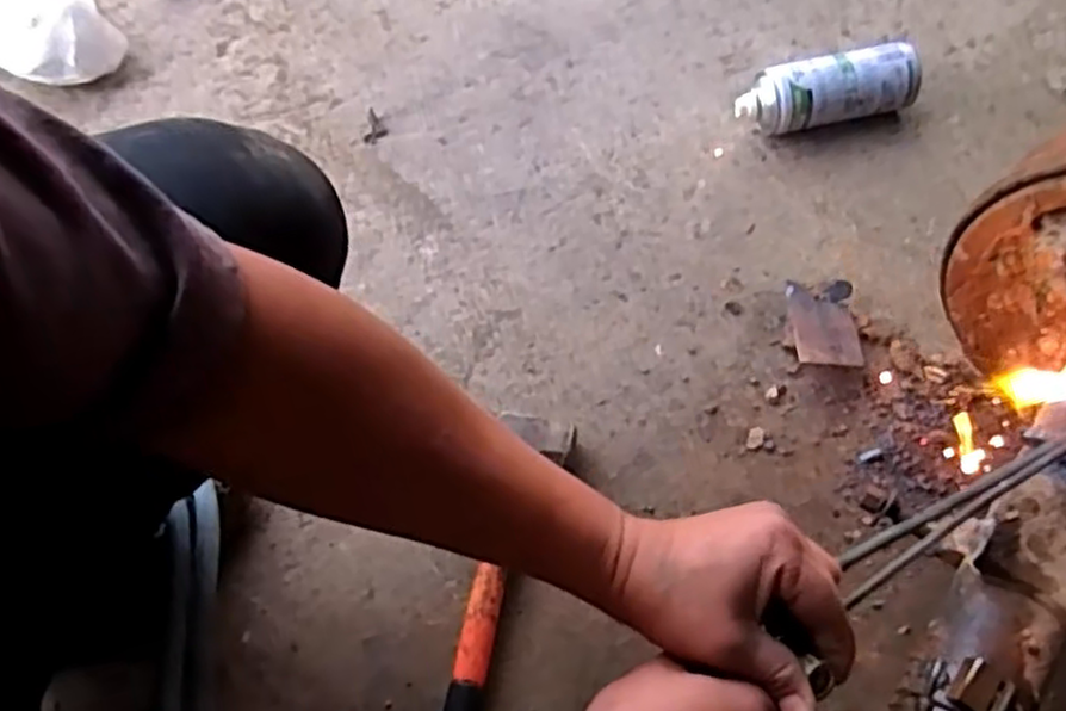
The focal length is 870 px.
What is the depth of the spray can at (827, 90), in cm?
90.3
